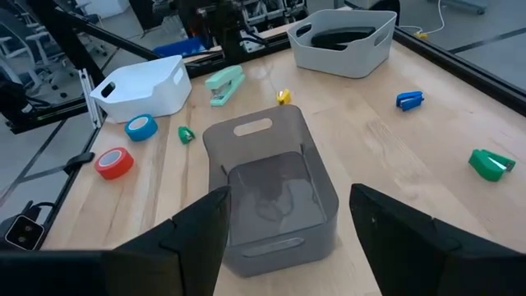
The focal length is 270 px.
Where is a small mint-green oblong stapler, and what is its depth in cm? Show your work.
Pixel: (223, 83)
Opposite edges: (219, 72), (231, 95)
Apparent size = sqrt((231 - 219)**2 + (95 - 72)**2) = 26 px
True size ~ 5.5 cm
Depth = focal length * true size / apparent size = 270 * 5.5 / 26 = 57.1 cm
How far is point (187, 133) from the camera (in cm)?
50.0
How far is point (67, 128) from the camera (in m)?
2.752
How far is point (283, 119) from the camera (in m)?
0.377
